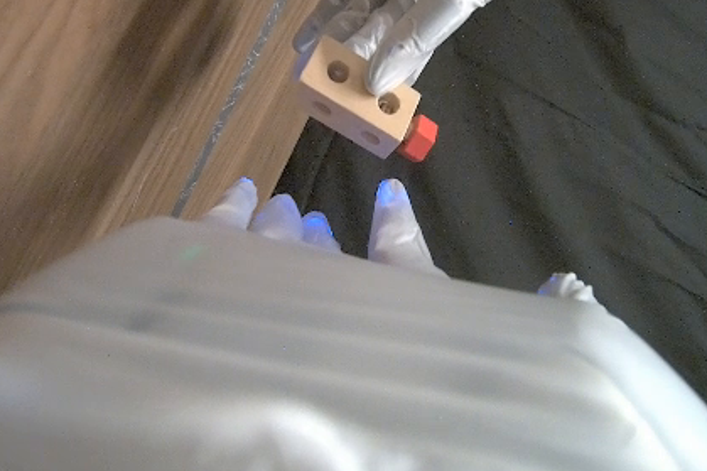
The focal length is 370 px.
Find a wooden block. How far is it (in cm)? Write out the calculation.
Position in the image: (365, 119)
Endpoints: (303, 66), (408, 131)
Size in pixels = √((408 − 303)² + (131 − 66)²) = 123 px
Actual size ≈ 6.7 cm
Depth = focal length × actual size ÷ size in pixels = 370 × 6.7 ÷ 123 = 20.2 cm
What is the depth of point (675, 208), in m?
0.646
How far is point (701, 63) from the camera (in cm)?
67.4
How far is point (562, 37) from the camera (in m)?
0.680
